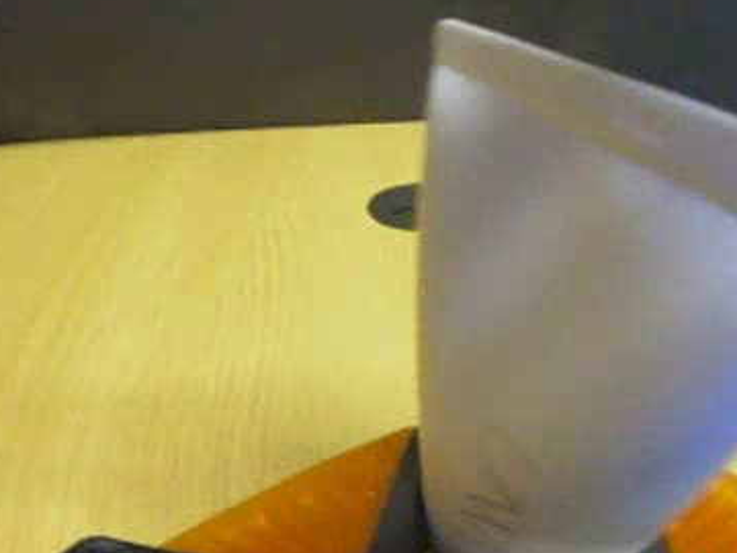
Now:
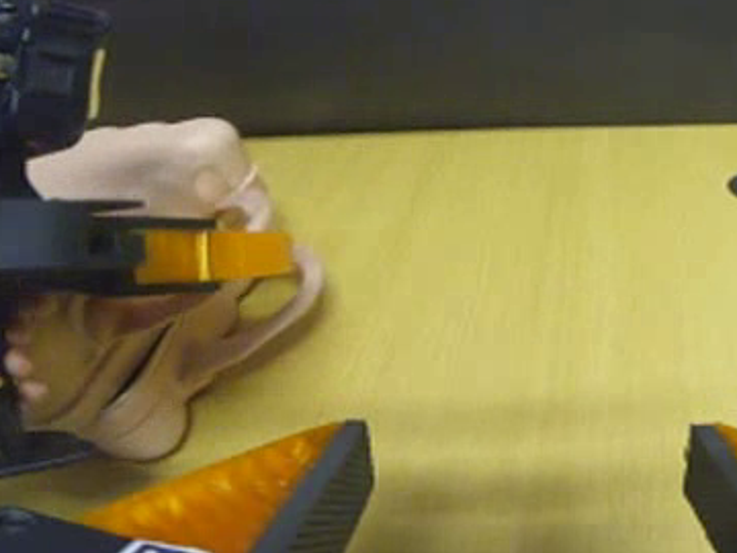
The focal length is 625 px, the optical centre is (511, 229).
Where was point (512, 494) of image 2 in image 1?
out of view
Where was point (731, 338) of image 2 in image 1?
hidden
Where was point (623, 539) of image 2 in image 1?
out of view
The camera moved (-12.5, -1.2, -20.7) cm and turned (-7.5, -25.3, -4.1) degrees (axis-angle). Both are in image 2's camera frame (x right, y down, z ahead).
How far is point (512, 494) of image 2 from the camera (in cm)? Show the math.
Match in image 1: out of view, so can't triangulate
Depth ≈ 28.4 cm
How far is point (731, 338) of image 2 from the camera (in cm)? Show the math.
Match in image 1: hidden, so can't triangulate
Depth ≈ 36.2 cm
